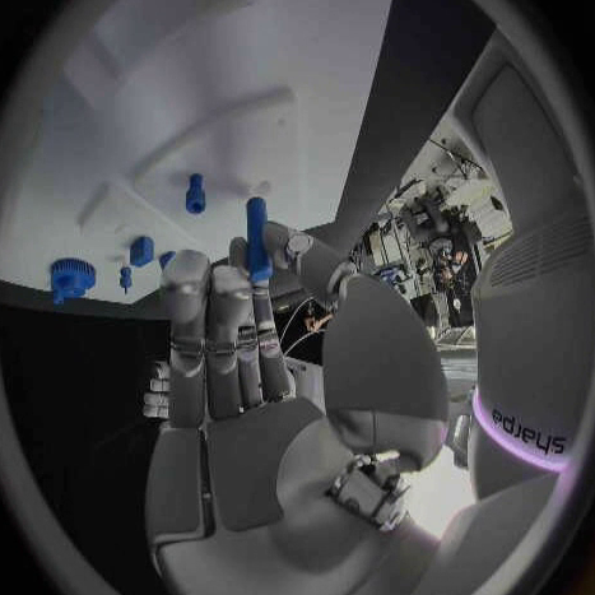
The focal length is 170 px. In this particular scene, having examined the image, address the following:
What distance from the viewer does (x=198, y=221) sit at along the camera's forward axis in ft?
0.441

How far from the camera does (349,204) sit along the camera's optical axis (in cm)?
20.0

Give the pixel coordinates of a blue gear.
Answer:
(69, 274)

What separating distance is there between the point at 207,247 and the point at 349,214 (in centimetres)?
19.3

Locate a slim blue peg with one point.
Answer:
[256,238]

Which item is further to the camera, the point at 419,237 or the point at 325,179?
the point at 419,237

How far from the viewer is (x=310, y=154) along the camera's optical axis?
0.372 ft

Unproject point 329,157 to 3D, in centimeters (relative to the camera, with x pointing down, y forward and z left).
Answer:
(-9.2, 12.0, -2.6)

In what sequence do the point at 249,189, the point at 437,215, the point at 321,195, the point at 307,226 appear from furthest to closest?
the point at 437,215
the point at 307,226
the point at 321,195
the point at 249,189

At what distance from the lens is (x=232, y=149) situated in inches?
3.43

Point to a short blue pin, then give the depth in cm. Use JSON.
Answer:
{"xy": [194, 193], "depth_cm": 8.5}

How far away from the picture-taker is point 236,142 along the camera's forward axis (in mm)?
84

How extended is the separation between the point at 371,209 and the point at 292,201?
132 mm

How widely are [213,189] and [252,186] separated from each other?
0.032 m

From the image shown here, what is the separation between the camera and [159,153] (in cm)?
6.6

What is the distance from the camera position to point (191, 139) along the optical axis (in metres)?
0.068

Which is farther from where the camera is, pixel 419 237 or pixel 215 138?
pixel 419 237

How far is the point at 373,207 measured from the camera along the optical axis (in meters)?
0.219

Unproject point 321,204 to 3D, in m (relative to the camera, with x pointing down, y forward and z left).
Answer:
(-0.085, 0.182, -0.028)
